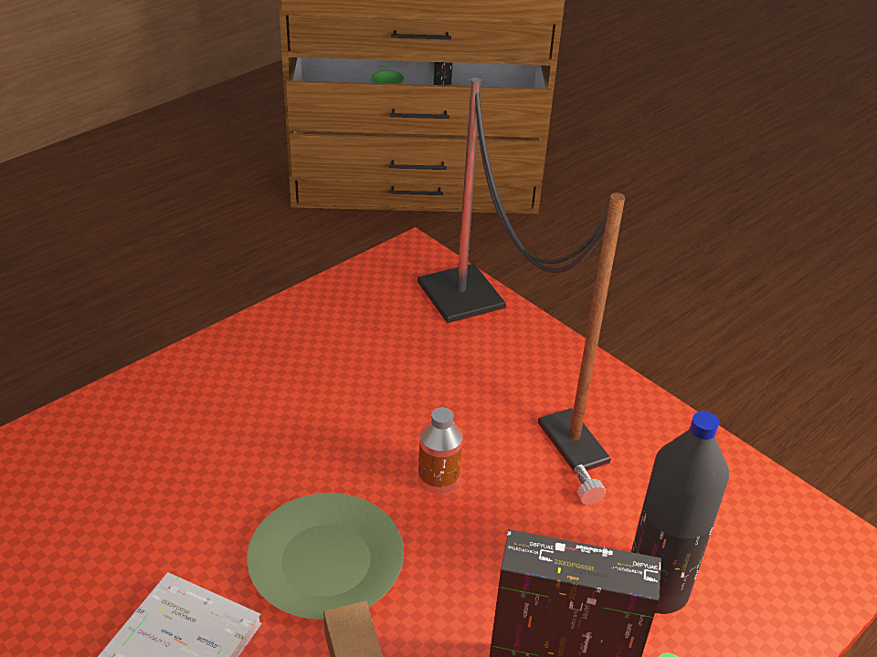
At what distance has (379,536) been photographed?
4.559 feet

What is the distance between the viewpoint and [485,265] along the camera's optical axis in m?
2.962

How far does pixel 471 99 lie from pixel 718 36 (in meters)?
3.071

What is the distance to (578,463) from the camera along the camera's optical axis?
1.504m

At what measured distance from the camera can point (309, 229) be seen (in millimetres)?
3068

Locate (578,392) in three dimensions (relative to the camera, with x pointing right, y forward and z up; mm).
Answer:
(203, 1478, -93)

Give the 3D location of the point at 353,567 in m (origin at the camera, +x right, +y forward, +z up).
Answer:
(-0.112, 1.357, -0.318)

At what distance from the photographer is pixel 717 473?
117.8 cm

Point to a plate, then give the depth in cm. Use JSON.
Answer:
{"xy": [324, 554], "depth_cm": 137.1}

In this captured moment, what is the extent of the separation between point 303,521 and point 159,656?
0.881 feet

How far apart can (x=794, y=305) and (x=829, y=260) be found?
27.9 centimetres

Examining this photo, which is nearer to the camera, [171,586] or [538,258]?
[171,586]

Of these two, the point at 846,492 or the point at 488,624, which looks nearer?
the point at 488,624

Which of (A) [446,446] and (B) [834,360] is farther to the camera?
(B) [834,360]

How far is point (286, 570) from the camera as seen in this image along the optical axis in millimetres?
1348

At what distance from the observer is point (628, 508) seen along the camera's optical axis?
1.460 metres

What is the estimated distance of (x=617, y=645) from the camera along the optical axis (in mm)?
1136

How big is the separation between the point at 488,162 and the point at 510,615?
2.399 ft
